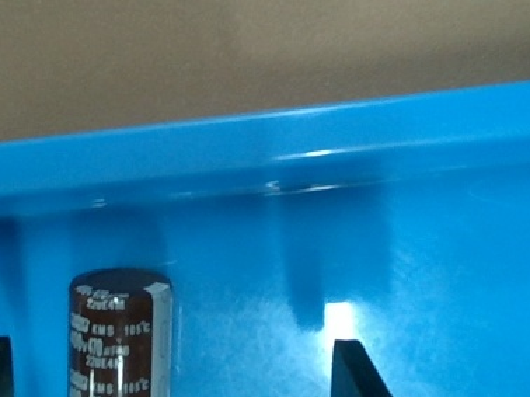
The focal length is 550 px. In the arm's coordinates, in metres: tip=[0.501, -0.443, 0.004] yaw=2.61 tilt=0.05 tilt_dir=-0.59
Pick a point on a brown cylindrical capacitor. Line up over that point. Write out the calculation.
Brown cylindrical capacitor: at (122, 359)
Going straight down, the gripper lands at: (172, 368)
Offset right in the image ≈ -0.011 m
Offset up in the image ≈ 0.011 m
Image right, in the arm's axes = (cos(yaw), sin(yaw)) = (cos(2.61), sin(2.61)) = (-0.862, 0.507)
Image up, in the arm's axes = (-sin(yaw), cos(yaw)) = (-0.507, -0.862)
Move = offset right * image right + offset up * image up = -0.011 * (-0.862, 0.507) + 0.011 * (-0.507, -0.862) = (0.004, -0.015) m
New position = tip + move = (0.501, -0.443) + (0.004, -0.015) = (0.505, -0.458) m
Length of the move = sqrt(0.004^2 + (-0.015)^2) = 0.016 m
Already lined up (within 0.02 m)? 0.016 < 0.02, so yes
